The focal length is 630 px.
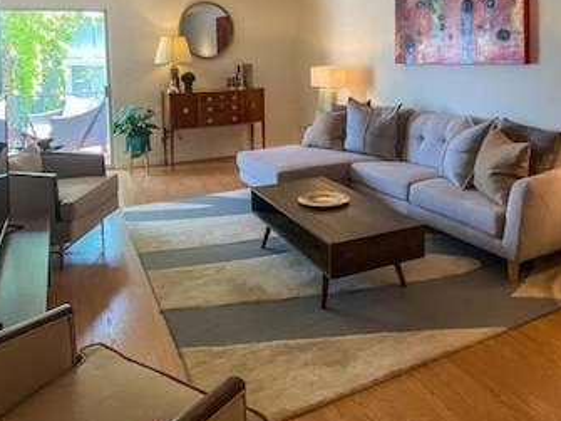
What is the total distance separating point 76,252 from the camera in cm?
432

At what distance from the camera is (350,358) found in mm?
2787

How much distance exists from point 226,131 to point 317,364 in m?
5.69

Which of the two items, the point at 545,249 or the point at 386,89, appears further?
the point at 386,89

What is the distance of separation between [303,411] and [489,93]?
11.5 ft

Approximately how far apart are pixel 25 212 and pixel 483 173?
2.81 meters

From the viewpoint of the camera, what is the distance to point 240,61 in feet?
26.3

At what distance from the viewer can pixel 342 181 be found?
17.5ft

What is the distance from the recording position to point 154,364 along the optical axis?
2.75 m

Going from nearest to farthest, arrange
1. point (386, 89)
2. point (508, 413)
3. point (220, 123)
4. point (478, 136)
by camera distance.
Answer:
point (508, 413) < point (478, 136) < point (386, 89) < point (220, 123)

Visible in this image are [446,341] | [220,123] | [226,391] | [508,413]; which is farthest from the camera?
[220,123]

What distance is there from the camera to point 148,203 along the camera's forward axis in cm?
568

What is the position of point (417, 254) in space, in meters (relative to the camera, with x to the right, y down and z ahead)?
(0.74, 0.24, 3.49)

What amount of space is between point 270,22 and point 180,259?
4859 millimetres

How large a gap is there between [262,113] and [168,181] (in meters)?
1.77

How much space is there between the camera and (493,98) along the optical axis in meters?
5.02

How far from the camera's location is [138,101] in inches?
293

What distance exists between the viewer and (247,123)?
7828 millimetres

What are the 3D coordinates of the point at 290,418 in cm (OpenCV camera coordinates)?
(4, 77, 233)

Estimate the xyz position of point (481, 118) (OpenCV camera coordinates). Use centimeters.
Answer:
(152, -69, 495)

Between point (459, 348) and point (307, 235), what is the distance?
1091mm

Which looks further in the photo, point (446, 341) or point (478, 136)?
point (478, 136)

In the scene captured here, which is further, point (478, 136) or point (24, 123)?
point (24, 123)
